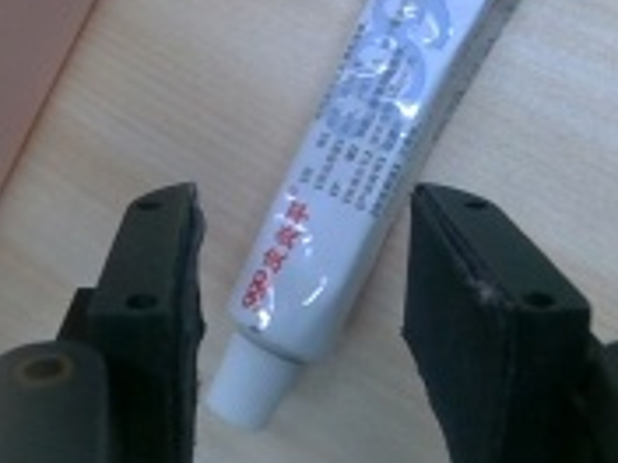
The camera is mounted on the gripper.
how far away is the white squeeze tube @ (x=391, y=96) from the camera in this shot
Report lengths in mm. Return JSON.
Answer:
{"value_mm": 138}
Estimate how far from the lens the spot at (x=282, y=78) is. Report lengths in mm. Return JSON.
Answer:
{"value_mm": 158}
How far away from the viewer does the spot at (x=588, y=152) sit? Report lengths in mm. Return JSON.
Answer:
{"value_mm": 149}
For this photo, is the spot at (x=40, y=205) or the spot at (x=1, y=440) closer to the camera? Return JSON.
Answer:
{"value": "spot at (x=1, y=440)"}
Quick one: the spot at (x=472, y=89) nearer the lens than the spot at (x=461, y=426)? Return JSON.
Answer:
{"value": false}
